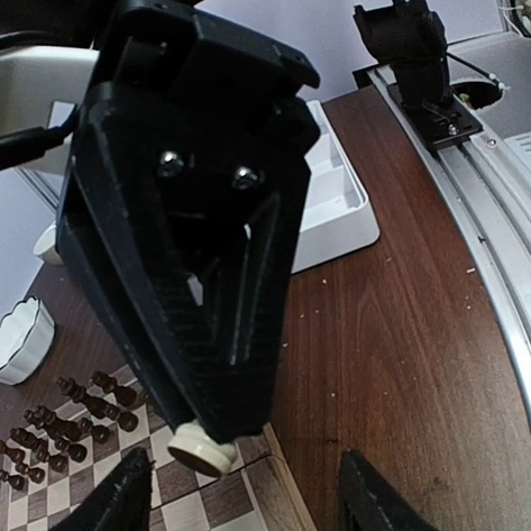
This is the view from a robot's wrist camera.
Which way, and how far, should the hand shift sideways to be centered on the white tray @ 339,225? I need it in inches. Positive means right.
+2.9
Right or left: which way to slide the gripper toward the scalloped white bowl @ 12,365?
left
remaining fingertip advance to the scalloped white bowl @ 12,365? I need it in inches.
10.4
